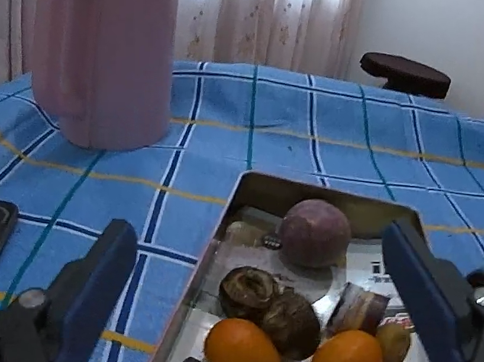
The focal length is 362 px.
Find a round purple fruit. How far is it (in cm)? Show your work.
Position in the image: (315, 241)
Endpoints: (279, 222), (347, 248)
Size in pixels = sqrt((347 - 279)^2 + (248 - 222)^2) = 73 px
Physical size: about 5.1 cm
Distance = focal length * physical size / size in pixels = 362 * 5.1 / 73 = 25.3 cm
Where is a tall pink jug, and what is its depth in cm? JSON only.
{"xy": [105, 46], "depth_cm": 32.2}
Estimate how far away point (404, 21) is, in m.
2.43
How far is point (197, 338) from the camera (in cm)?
18.2
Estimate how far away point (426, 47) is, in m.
2.40
